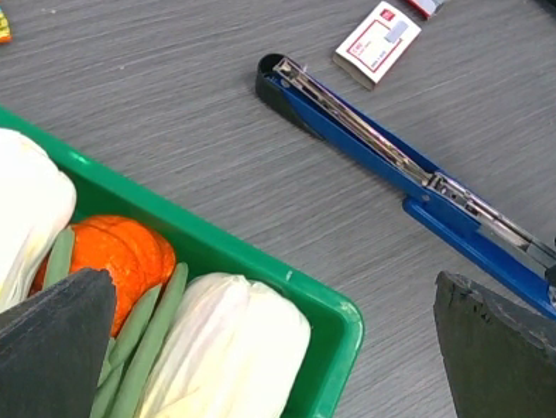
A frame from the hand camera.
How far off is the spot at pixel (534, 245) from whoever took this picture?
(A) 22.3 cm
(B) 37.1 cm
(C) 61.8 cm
B
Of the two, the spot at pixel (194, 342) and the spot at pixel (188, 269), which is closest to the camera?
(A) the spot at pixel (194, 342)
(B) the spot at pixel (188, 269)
A
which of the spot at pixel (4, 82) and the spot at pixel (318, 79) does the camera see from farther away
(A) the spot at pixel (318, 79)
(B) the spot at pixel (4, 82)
A
